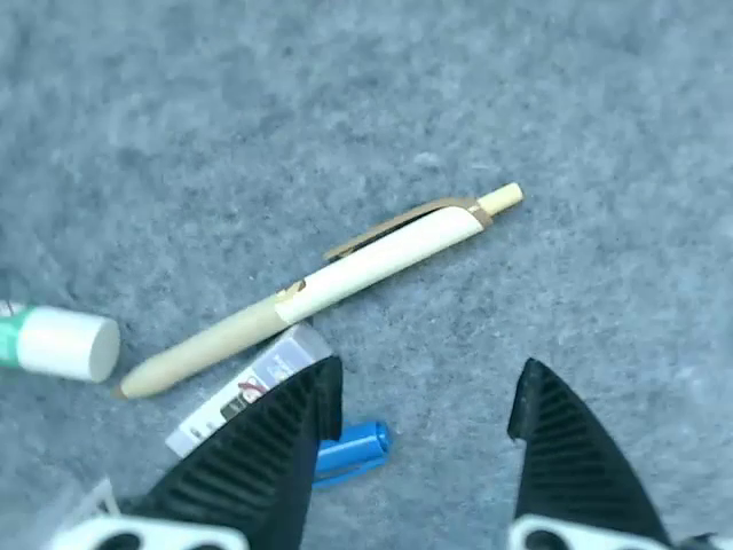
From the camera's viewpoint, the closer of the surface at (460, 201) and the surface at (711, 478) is the surface at (460, 201).
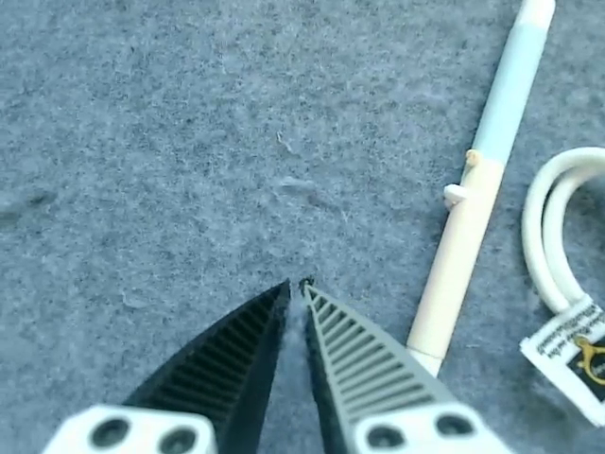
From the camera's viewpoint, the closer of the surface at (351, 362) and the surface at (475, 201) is the surface at (351, 362).
